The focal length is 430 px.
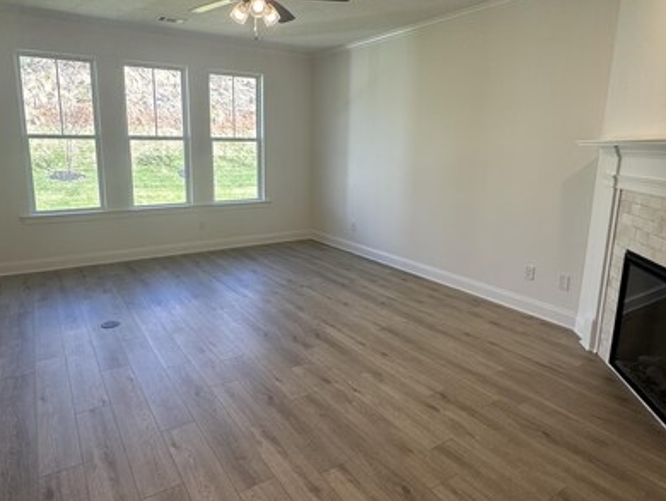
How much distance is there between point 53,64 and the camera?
4.40 metres

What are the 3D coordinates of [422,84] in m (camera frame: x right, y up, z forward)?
(0.93, 1.77, 4.54)

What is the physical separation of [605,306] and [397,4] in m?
2.97

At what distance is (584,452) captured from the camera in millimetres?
2198

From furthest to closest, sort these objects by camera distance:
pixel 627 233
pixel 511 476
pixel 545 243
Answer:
1. pixel 545 243
2. pixel 627 233
3. pixel 511 476

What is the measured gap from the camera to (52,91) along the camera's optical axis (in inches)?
175

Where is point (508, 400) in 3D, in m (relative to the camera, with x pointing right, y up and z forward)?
(0.98, -0.85, 2.58)

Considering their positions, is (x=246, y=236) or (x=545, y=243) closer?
(x=545, y=243)

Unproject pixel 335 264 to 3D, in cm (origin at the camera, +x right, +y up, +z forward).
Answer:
(1, -15, 530)

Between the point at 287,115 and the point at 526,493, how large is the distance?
530 centimetres

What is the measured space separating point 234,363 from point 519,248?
2639mm

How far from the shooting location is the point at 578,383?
2.80m

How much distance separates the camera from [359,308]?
3888 mm

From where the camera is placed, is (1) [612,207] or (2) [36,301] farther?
(2) [36,301]

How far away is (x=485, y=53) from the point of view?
12.9 feet

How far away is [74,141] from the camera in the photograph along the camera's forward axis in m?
4.66

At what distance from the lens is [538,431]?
7.63 feet

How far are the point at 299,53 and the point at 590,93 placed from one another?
3.88m

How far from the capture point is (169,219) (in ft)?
17.9

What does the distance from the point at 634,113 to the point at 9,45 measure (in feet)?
18.1

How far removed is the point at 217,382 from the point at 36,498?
3.45 feet

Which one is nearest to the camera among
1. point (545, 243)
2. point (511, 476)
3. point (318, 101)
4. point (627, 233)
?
point (511, 476)
